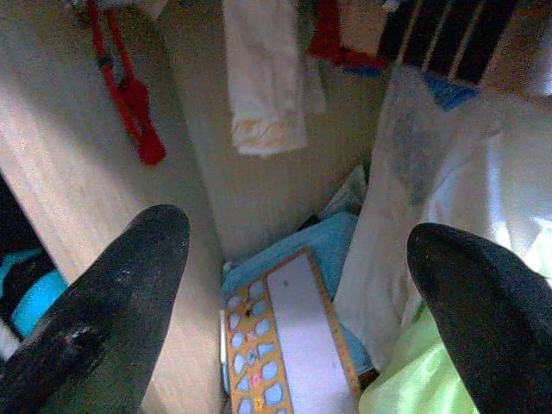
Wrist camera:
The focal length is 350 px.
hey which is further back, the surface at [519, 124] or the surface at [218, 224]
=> The surface at [218, 224].
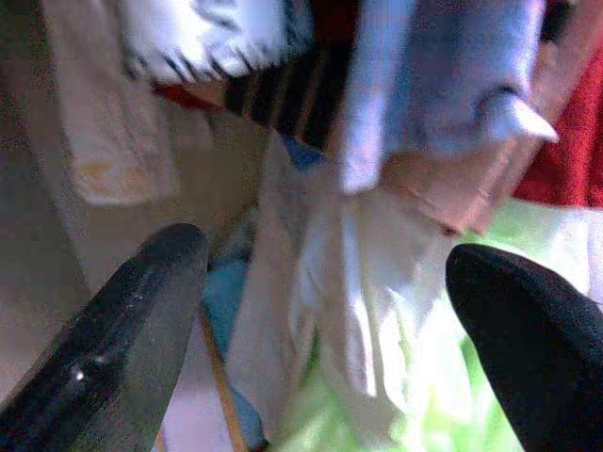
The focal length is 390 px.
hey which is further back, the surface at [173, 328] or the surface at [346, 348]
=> The surface at [346, 348].
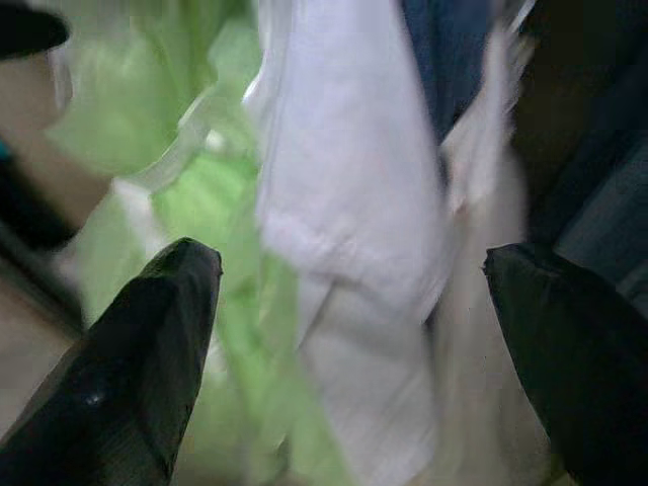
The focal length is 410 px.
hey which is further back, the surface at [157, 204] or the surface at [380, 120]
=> The surface at [157, 204].
